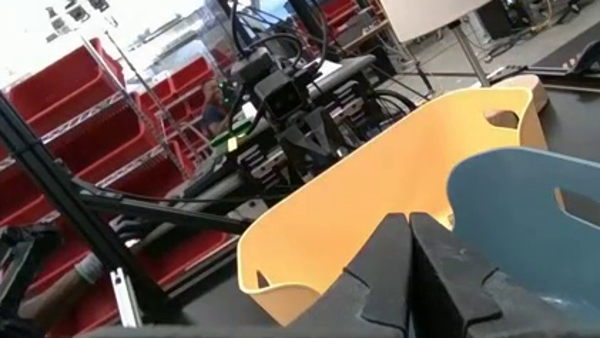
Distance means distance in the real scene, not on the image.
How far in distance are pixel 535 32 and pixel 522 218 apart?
5065mm

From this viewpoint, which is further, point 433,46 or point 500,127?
point 433,46

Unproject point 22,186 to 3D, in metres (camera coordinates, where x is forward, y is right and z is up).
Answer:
(2.738, -1.506, -0.091)

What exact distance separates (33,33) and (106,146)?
1.567 m

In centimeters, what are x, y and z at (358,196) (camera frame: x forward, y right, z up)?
(50.8, 6.6, -3.0)

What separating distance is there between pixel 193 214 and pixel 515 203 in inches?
22.34

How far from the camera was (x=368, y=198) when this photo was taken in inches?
20.19

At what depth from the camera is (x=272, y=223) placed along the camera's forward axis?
48.2 centimetres

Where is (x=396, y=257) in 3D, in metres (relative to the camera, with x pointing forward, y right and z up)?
(0.079, 0.017, -0.015)

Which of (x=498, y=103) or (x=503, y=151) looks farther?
(x=498, y=103)

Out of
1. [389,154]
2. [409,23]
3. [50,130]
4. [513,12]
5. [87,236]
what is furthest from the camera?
[513,12]

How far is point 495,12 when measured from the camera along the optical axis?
4.951 m

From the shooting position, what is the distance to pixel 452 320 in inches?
2.67

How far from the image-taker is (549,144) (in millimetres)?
511

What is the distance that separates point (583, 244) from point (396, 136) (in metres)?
0.266

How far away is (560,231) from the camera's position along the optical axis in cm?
26.6

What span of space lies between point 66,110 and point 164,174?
61.7 centimetres

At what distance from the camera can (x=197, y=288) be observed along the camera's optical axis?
825 millimetres

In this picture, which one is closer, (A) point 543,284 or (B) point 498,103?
(A) point 543,284

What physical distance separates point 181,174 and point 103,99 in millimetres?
582

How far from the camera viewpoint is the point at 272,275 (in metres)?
0.471

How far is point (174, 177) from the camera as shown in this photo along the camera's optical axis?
9.197ft

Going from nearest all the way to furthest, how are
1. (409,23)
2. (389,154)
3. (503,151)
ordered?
(503,151)
(389,154)
(409,23)
